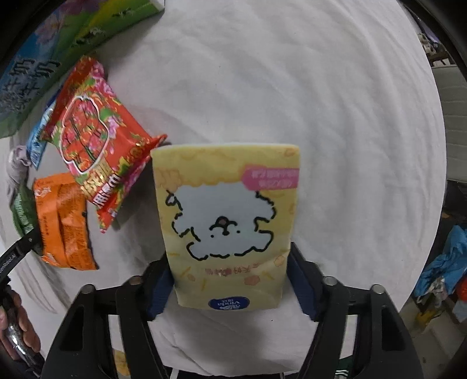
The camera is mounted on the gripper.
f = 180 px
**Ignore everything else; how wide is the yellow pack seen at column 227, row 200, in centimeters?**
Approx. 6 cm

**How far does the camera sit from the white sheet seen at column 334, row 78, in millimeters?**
Approx. 86 mm

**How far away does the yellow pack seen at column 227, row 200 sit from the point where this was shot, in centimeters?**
Approx. 8 cm

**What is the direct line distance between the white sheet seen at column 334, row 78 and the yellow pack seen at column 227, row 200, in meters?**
Approx. 0.11 m

